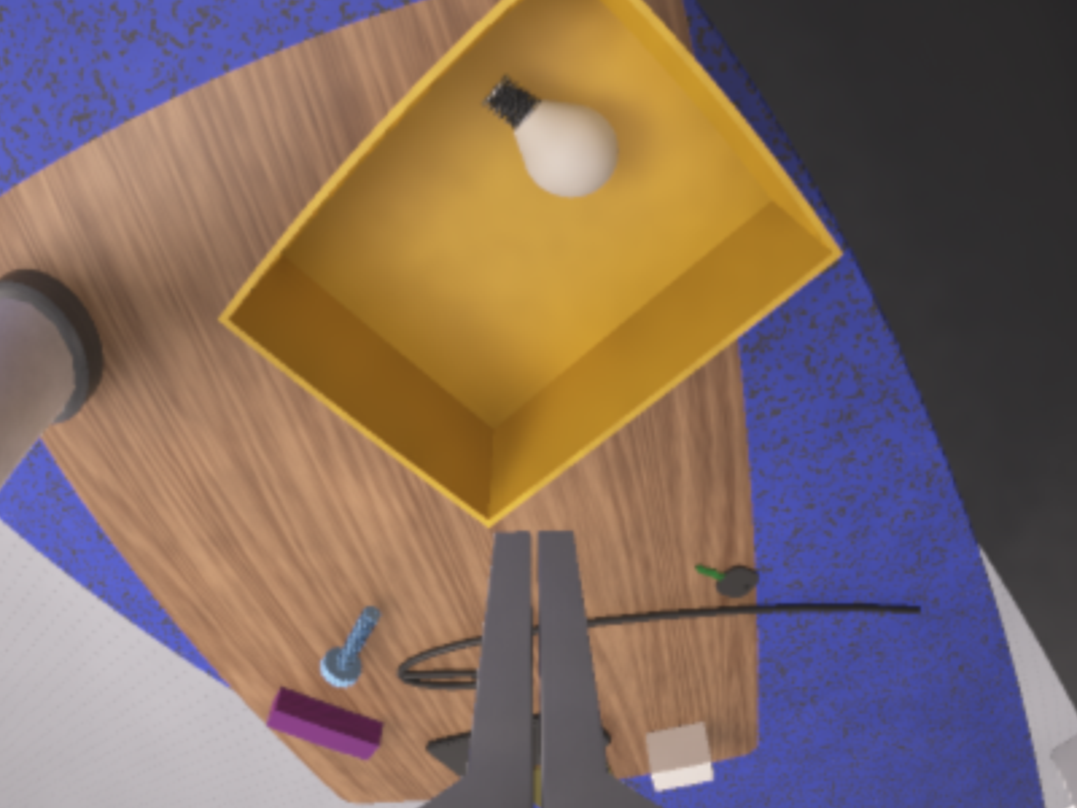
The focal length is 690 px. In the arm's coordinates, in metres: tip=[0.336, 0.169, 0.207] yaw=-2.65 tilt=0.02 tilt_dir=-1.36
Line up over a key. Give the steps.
Key: pixel (731, 580)
Where the gripper would land: (527, 203)
Error right in the image ≈ 0.126 m
Error up in the image ≈ -0.237 m
Image right, in the arm's axes = (cos(yaw), sin(yaw)) = (cos(-2.65), sin(-2.65)) = (-0.882, -0.472)
Image up, in the arm's axes = (-sin(yaw), cos(yaw)) = (0.472, -0.882)
Move = error right * image right + error up * image up = 0.126 * (-0.882, -0.472) + (-0.237) * (0.472, -0.882) = (-0.223, 0.150) m
Target = tip + move = (0.336, 0.169) + (-0.223, 0.150) = (0.113, 0.319) m
Distance to move = sqrt((-0.223)^2 + 0.150^2) = 0.269 m
Lined up to begin with (within 0.02 m)? 0.269 >= 0.02, so no
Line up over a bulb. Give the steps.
Bulb: pixel (558, 138)
Where the gripper would land: (527, 203)
Error right in the image ≈ 0.012 m
Error up in the image ≈ 0.035 m
Image right, in the arm's axes = (cos(yaw), sin(yaw)) = (cos(-2.65), sin(-2.65)) = (-0.882, -0.472)
Image up, in the arm's axes = (-sin(yaw), cos(yaw)) = (0.472, -0.882)
Move = error right * image right + error up * image up = 0.012 * (-0.882, -0.472) + 0.035 * (0.472, -0.882) = (0.006, -0.037) m
Target = tip + move = (0.336, 0.169) + (0.006, -0.037) = (0.342, 0.132) m
Distance to move = sqrt(0.006^2 + (-0.037)^2) = 0.037 m
Lined up to begin with (within 0.02 m)? 0.037 >= 0.02, so no
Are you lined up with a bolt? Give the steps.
Bolt: pixel (345, 663)
Where the gripper would land: (527, 203)
Error right in the image ≈ -0.129 m
Error up in the image ≈ -0.298 m
Image right, in the arm's axes = (cos(yaw), sin(yaw)) = (cos(-2.65), sin(-2.65)) = (-0.882, -0.472)
Image up, in the arm's axes = (-sin(yaw), cos(yaw)) = (0.472, -0.882)
Move = error right * image right + error up * image up = -0.129 * (-0.882, -0.472) + (-0.298) * (0.472, -0.882) = (-0.027, 0.324) m
Target = tip + move = (0.336, 0.169) + (-0.027, 0.324) = (0.309, 0.493) m
Distance to move = sqrt((-0.027)^2 + 0.324^2) = 0.325 m
Lined up (within 0.02 m)? 0.325 >= 0.02, so no
